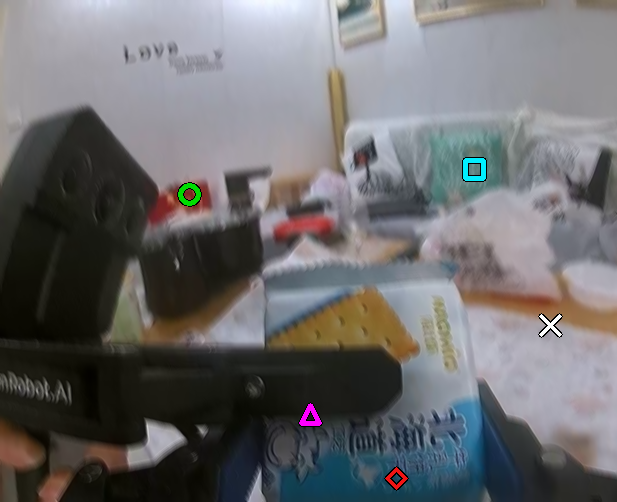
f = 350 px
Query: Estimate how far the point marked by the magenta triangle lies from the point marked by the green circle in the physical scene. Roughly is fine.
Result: roughly 74 inches
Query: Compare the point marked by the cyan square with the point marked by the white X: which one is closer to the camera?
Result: the point marked by the white X
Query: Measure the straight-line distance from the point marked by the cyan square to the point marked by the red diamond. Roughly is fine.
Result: roughly 68 inches
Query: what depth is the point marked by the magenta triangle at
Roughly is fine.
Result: roughly 3 inches
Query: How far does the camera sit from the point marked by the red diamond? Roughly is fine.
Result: roughly 3 inches
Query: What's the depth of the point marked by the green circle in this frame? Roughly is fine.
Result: roughly 71 inches
